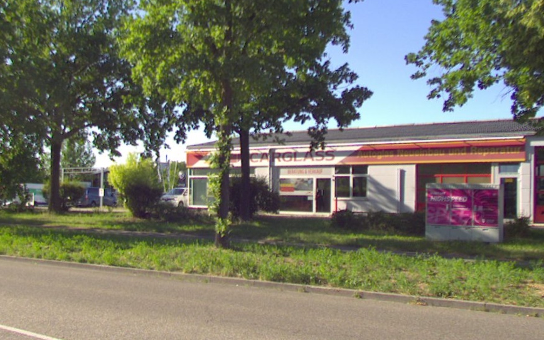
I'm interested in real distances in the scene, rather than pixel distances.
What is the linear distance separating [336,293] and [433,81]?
37.3ft

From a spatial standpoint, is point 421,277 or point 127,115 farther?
point 127,115

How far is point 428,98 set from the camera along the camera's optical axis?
20396 mm

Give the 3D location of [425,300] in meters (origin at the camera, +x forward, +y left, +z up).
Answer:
(10.39, -2.40, -2.02)

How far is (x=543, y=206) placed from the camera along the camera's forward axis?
3008 cm

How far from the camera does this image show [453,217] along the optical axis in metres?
19.0

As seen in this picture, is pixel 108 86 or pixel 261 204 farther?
pixel 108 86

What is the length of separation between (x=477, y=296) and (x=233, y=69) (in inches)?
266

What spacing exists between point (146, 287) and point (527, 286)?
253 inches

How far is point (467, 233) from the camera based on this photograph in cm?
1883

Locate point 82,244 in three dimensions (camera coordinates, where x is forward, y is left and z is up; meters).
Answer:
(16.66, 5.21, -1.99)

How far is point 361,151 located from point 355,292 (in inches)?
934

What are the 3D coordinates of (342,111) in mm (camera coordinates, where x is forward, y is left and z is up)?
(22657, -2387, 1999)

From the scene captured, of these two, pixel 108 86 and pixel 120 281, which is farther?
pixel 108 86

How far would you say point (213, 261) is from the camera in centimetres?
1304

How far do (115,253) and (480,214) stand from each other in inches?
407

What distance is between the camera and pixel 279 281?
11.8 metres

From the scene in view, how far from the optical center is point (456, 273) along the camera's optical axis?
1180cm

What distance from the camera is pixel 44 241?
661 inches

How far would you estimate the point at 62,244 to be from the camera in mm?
16052

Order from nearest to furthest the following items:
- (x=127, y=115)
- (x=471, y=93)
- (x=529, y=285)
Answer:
(x=529, y=285) → (x=471, y=93) → (x=127, y=115)

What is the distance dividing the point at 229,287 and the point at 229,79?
15.2 feet

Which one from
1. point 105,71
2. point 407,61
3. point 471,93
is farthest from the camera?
point 105,71
